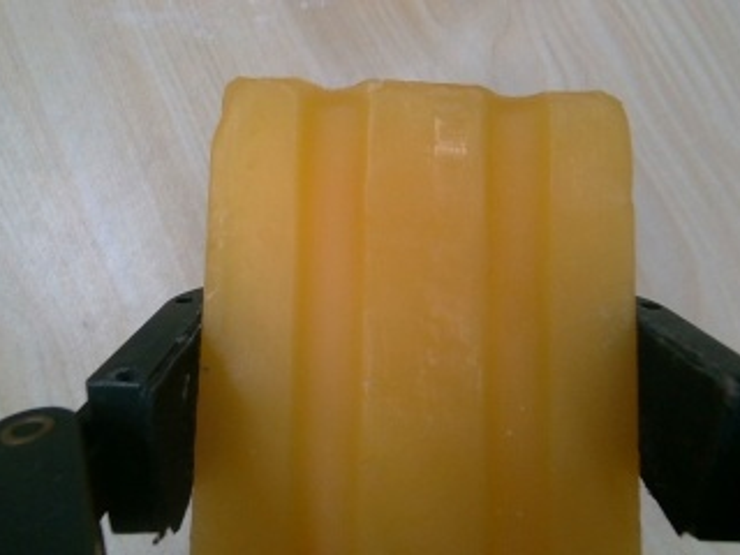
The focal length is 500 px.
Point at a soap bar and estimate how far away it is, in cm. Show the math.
Location: (417, 394)
Edge pixels: (204, 316), (632, 316)
Size in the image = 632 - 204 = 428 px
Physical size ≈ 6.4 cm
Distance from the camera = focal length · physical size / size in the image = 500 · 6.4 / 428 = 7.5 cm
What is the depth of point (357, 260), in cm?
7.3
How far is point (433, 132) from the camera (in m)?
0.074
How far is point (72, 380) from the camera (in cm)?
13.8
